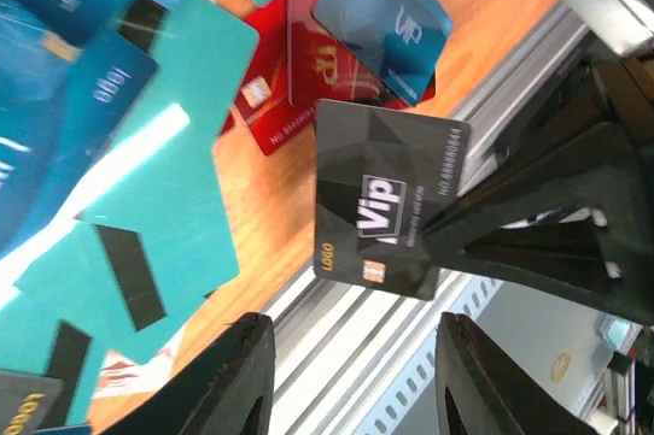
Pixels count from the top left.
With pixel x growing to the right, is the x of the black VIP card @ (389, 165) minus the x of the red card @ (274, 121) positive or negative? positive
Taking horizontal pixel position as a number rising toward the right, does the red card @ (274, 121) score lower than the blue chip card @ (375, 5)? yes
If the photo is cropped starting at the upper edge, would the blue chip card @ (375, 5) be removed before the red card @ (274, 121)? yes
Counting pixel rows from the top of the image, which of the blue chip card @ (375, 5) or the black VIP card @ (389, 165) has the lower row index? the blue chip card
